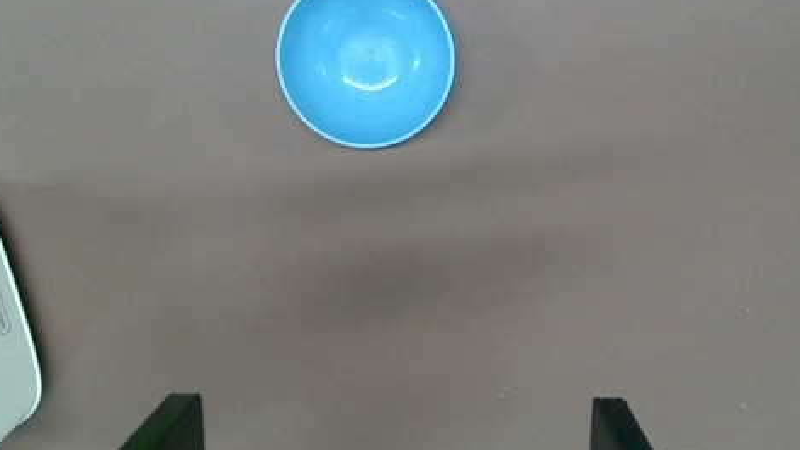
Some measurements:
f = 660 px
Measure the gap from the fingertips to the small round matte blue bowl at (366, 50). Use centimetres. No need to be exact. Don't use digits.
forty-one centimetres
